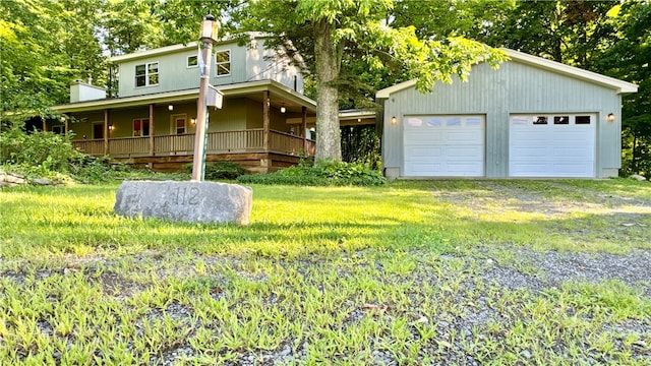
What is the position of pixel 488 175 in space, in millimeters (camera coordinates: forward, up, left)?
(12023, 235, -5023)

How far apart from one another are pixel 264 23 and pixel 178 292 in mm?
11501

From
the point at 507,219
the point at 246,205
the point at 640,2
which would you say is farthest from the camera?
the point at 640,2

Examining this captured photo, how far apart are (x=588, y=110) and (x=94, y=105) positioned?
58.7 ft

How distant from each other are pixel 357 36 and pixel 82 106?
12.7 metres

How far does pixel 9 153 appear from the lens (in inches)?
352

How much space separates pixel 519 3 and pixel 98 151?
1941cm

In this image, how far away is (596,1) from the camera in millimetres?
16641

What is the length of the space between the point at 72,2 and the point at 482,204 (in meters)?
27.2

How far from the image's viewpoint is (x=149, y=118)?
55.8 feet

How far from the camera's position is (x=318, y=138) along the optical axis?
11.3 m

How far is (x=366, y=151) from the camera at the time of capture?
23.6 meters

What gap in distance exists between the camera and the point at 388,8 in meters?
10.1

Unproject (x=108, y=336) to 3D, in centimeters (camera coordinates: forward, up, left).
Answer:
(165, -65, 92)

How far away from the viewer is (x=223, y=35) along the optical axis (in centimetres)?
1191

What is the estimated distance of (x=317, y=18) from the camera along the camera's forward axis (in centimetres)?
850

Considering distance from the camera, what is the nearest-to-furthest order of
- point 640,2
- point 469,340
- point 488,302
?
point 469,340 → point 488,302 → point 640,2

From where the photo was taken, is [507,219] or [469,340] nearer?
[469,340]

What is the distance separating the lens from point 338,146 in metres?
11.4

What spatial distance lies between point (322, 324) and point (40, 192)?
230 inches

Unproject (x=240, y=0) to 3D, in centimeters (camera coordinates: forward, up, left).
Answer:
(1124, 525, 244)

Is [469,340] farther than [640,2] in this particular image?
No

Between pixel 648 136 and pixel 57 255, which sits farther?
pixel 648 136
